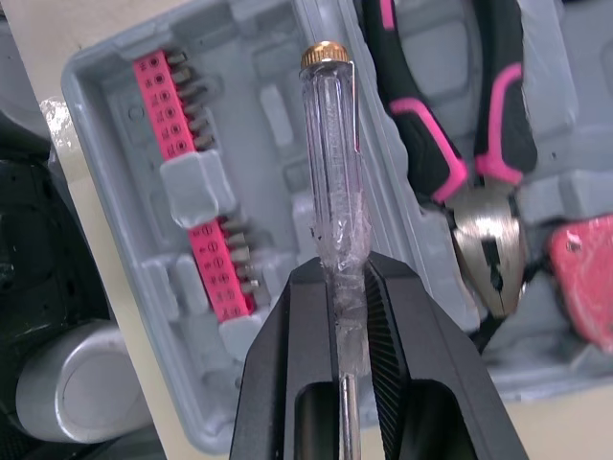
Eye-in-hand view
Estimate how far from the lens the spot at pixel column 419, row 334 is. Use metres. 0.064m
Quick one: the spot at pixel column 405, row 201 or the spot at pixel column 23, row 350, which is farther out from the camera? the spot at pixel column 23, row 350
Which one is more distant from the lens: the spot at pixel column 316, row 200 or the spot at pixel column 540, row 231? the spot at pixel column 540, row 231
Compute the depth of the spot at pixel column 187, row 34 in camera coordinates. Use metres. 0.164m
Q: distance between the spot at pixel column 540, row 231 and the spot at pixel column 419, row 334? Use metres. 0.120m
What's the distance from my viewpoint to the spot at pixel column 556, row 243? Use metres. 0.149m
